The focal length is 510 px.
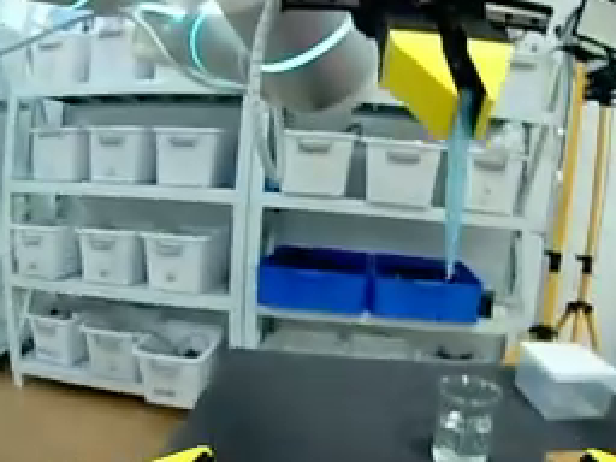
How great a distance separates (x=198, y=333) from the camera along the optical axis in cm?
219.2

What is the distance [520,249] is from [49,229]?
84.62 inches

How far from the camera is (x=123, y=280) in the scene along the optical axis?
205.2 cm

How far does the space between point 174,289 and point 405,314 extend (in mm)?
932

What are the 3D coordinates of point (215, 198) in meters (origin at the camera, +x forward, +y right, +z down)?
(1.963, -0.363, -0.129)

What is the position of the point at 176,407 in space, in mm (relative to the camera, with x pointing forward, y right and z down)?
(2106, -603, 760)

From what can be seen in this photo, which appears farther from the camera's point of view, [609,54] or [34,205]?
[34,205]

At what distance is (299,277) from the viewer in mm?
1877

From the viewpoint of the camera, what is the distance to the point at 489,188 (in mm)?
1783

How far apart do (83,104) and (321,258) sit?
4.910ft

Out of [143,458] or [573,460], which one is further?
[143,458]

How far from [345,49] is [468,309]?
5.196 feet

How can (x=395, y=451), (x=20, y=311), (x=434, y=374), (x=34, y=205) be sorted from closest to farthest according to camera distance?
1. (x=395, y=451)
2. (x=434, y=374)
3. (x=20, y=311)
4. (x=34, y=205)

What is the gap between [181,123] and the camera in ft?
7.886

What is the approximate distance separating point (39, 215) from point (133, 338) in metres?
1.093

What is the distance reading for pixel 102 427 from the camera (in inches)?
73.60

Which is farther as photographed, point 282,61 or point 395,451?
point 395,451

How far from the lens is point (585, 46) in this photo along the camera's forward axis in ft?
5.097

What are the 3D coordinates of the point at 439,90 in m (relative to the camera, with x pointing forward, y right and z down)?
(0.164, 0.043, -0.048)

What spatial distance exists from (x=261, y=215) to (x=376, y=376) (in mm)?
1284

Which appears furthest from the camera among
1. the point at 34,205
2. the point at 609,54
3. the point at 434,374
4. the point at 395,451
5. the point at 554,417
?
the point at 34,205

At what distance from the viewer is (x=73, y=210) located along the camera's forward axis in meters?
2.534

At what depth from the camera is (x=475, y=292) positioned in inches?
70.37
